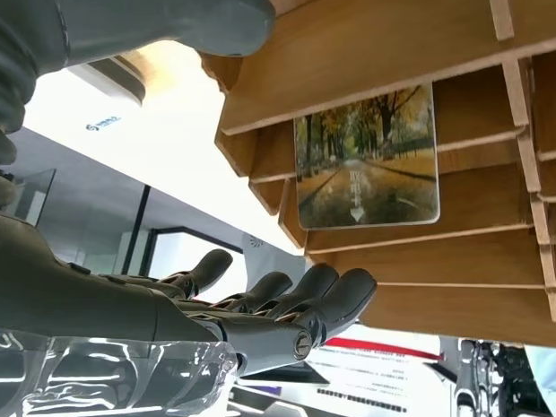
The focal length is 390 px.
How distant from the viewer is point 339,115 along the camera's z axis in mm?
134

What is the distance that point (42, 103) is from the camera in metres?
0.259

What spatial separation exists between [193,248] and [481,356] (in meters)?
2.710

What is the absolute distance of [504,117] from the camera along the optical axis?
0.344ft

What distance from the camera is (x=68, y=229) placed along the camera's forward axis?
2.817 m

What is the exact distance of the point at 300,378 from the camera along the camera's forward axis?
1383 millimetres

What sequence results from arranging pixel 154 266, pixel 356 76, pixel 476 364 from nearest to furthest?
pixel 356 76
pixel 476 364
pixel 154 266

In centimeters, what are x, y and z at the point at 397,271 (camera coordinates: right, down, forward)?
(5.6, 2.9, 17.9)

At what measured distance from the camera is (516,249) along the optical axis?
0.155 metres

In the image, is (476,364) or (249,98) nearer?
(249,98)

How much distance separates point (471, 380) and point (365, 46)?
6.892ft

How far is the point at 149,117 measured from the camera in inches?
12.20

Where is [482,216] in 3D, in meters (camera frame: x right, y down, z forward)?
(0.071, 0.003, 0.134)

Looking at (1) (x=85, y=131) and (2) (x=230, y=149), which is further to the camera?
(1) (x=85, y=131)

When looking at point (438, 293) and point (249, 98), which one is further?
point (438, 293)

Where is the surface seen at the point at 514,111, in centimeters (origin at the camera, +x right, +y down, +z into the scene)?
(6.0, -2.5, 9.8)

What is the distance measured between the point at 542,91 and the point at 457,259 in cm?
7.9

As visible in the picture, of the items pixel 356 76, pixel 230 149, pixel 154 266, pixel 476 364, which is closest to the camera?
pixel 356 76

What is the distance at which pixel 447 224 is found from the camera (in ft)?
0.462

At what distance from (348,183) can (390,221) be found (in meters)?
0.019

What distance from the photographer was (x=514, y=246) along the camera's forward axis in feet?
0.512

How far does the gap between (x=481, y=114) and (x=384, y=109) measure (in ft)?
0.092

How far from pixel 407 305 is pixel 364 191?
0.099m
